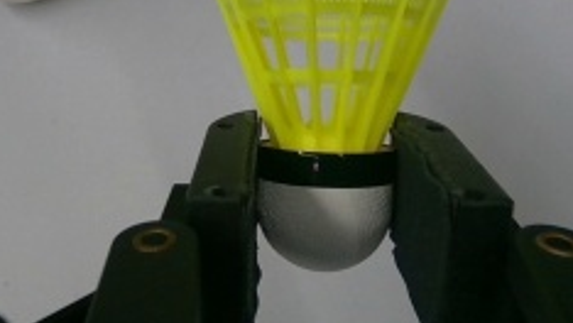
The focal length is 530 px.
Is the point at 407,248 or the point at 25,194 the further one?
the point at 25,194

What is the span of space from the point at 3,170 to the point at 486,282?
0.226 metres

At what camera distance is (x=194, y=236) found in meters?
0.071

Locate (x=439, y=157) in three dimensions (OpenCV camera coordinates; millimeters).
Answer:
(24, -1, 85)

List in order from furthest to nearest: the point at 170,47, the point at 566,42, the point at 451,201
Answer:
the point at 170,47 → the point at 566,42 → the point at 451,201

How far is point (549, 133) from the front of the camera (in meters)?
0.212

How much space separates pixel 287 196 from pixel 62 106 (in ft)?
0.619

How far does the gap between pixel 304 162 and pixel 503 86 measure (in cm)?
15.9

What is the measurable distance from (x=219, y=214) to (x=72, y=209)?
17.6cm

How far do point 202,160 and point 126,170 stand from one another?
0.510 ft

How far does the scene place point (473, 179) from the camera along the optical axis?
0.257ft

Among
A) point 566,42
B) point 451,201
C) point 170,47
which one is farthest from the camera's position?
point 170,47

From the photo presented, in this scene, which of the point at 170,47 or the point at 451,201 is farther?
the point at 170,47

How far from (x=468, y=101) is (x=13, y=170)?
0.202 meters

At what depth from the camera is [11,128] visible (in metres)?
0.246

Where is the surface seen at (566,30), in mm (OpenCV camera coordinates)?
(119, -56, 225)

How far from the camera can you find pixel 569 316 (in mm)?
58

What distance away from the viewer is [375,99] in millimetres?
89

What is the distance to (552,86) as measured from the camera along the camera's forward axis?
0.218 metres

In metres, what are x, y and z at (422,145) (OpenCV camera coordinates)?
(0.023, -0.003, 0.090)

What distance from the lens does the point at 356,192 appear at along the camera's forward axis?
9.1 cm

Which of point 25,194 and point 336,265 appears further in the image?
point 25,194

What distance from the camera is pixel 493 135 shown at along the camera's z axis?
21.5 cm
